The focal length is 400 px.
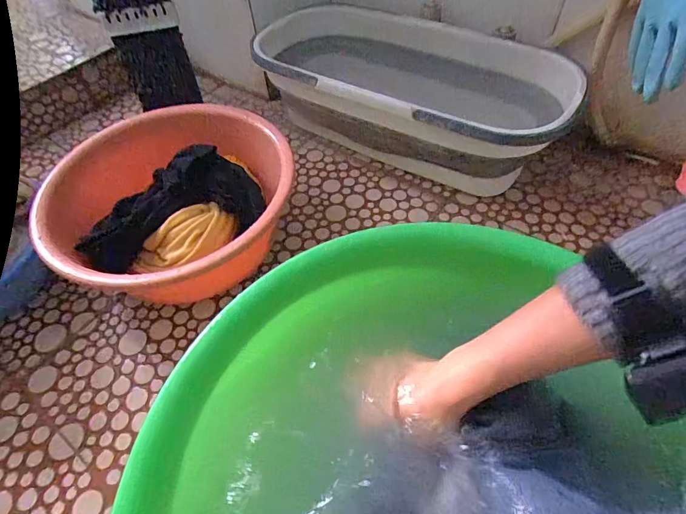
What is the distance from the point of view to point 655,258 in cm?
25.5

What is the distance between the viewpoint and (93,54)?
85.1 centimetres

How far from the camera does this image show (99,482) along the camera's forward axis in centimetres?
45.3

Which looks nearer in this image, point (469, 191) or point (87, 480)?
point (87, 480)

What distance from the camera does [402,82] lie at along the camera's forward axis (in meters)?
0.708

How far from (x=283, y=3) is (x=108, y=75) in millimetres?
416

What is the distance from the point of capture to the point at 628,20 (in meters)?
0.594

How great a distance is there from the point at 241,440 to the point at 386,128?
0.482m

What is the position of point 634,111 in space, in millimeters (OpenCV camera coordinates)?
(504, -252, 692)

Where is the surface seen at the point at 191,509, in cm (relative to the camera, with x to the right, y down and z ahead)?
(-11.8, 19.6, 31.1)

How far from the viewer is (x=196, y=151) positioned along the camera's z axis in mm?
594

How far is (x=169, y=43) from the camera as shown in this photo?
715 millimetres

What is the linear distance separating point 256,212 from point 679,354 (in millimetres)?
539

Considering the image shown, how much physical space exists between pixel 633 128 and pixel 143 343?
2.874ft

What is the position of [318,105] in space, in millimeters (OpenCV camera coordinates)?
(-42, -258, 684)

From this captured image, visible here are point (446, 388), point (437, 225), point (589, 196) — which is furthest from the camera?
point (589, 196)

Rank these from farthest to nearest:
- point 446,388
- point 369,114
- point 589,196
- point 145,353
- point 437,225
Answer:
point 589,196 > point 369,114 > point 145,353 > point 437,225 > point 446,388

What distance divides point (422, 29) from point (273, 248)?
508 mm

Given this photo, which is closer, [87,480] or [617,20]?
[87,480]

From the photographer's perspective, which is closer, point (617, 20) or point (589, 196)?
point (617, 20)

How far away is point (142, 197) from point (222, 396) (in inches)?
14.47

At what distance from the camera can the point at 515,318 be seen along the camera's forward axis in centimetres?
33.3

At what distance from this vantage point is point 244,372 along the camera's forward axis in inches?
14.34
